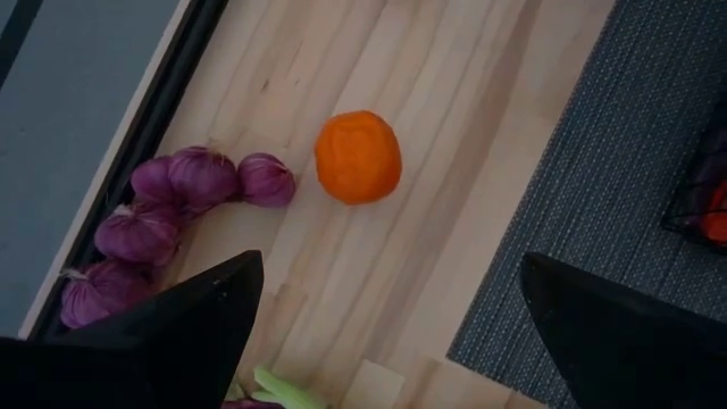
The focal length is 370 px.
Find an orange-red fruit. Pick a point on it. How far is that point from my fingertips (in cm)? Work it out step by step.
Where the fingertips would meet: at (400, 272), depth ≈ 11.0 cm
Orange-red fruit: at (357, 145), depth ≈ 26.7 cm
Ahead = object depth - fingertip depth = 26.7 - 11.0 = 15.7 cm
Right of the fingertips ≈ -1.7 cm
Down from the fingertips ≈ -6.4 cm
Total distance = √(ahead² + right² + down²) = √(15.7² + (-1.7)² + (-6.4)²) = 17.0 cm
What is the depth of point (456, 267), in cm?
33.3
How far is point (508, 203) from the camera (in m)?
0.335
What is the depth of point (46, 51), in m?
0.324
